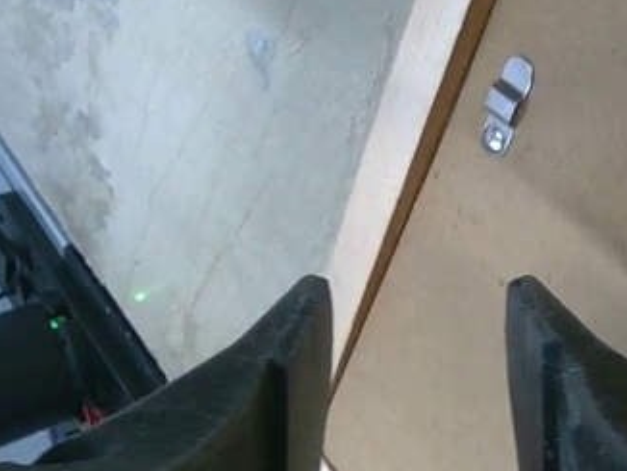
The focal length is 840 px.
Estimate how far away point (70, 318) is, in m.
0.41
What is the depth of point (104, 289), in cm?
40.4
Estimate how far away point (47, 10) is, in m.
0.37
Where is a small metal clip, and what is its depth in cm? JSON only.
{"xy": [510, 89], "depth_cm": 17.2}
